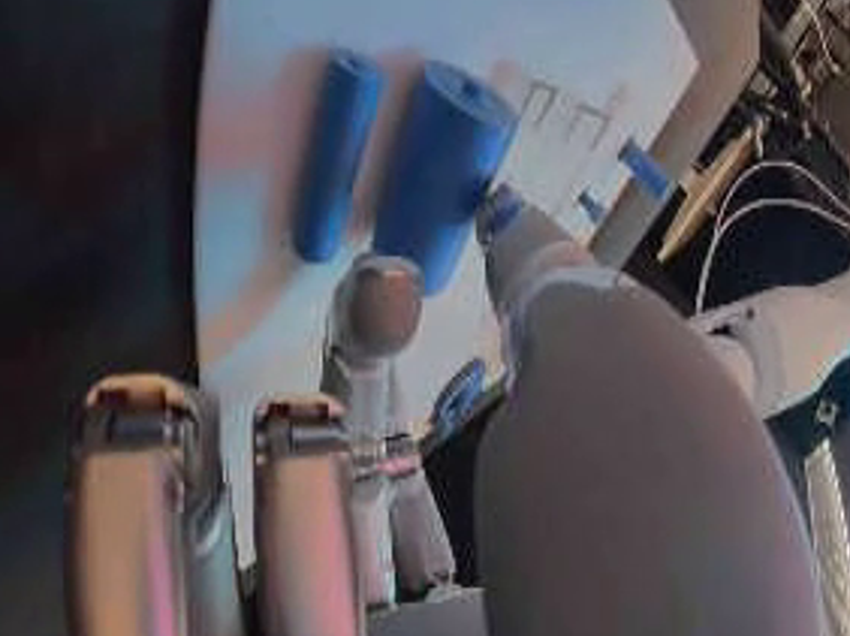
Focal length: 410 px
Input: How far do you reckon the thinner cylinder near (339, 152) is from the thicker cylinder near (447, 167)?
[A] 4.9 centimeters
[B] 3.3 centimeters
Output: [B]
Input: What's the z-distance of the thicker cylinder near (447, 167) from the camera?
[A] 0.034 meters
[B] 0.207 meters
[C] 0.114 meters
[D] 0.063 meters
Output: [C]
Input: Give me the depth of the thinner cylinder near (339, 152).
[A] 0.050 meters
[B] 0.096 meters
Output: [B]
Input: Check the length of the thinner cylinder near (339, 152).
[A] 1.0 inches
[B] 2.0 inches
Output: [B]
